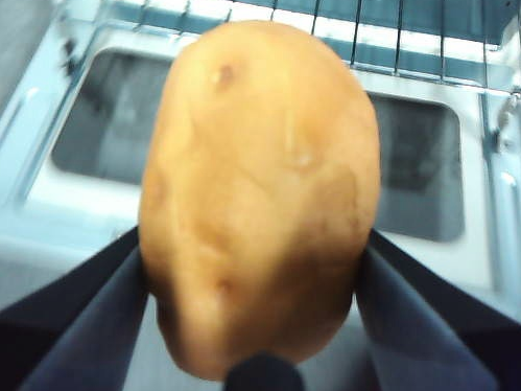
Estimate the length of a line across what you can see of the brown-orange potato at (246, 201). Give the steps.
Real span ≈ 5.0 cm
Edges: (143, 177), (368, 231)
Span in the image = √((368 - 143)² + (231 - 177)²) = 231 px
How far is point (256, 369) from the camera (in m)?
0.07
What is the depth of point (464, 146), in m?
0.32
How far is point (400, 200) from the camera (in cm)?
29.9
